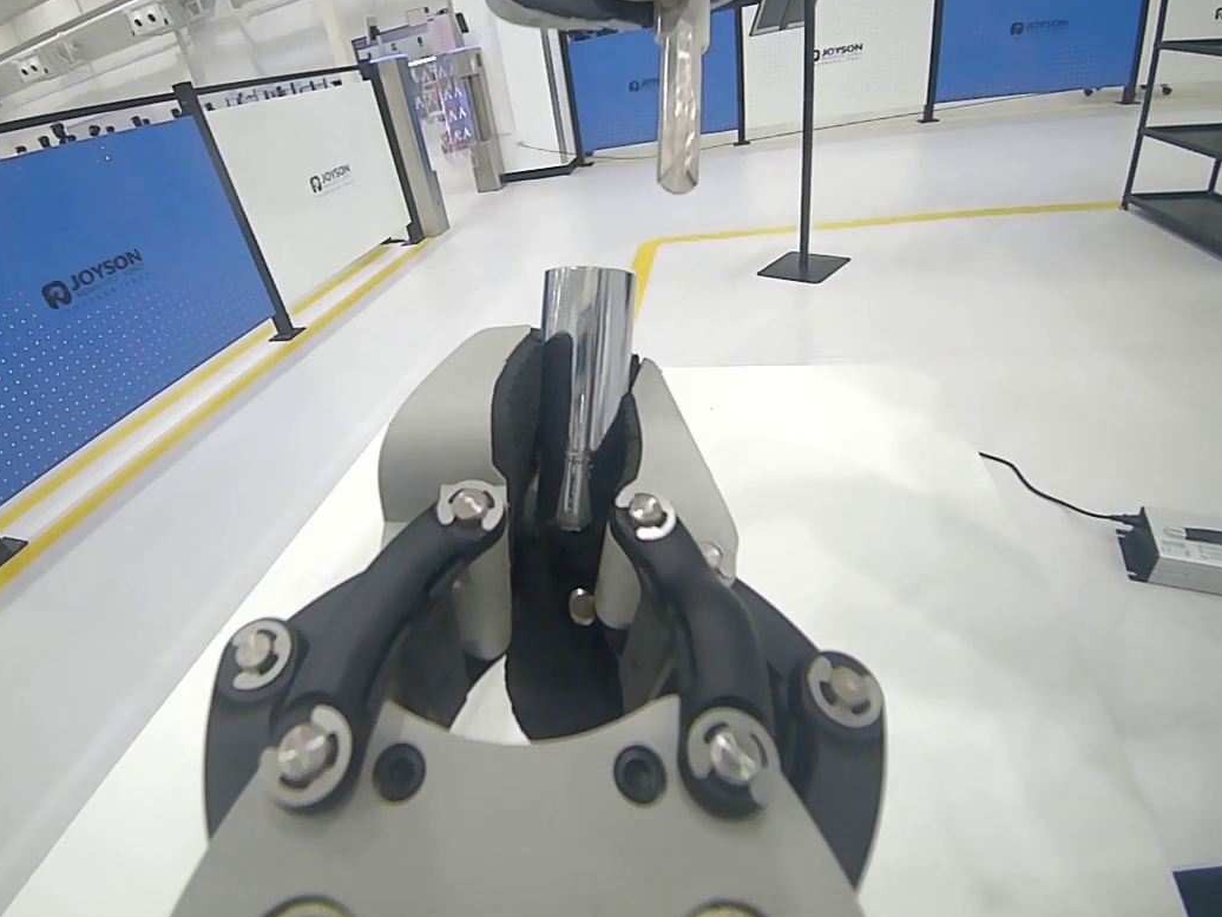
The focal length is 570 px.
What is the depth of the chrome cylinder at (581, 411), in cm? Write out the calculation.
True span ≈ 5.4 cm
Edges: (574, 530), (591, 268)
Apparent span = √((591 − 574)² + (530 − 268)²) = 263 px
Depth = focal length × true span ÷ apparent span = 570 × 5.4 ÷ 263 = 11.7 cm
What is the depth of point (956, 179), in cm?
294.5
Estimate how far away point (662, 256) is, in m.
2.84
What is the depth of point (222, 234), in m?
2.51
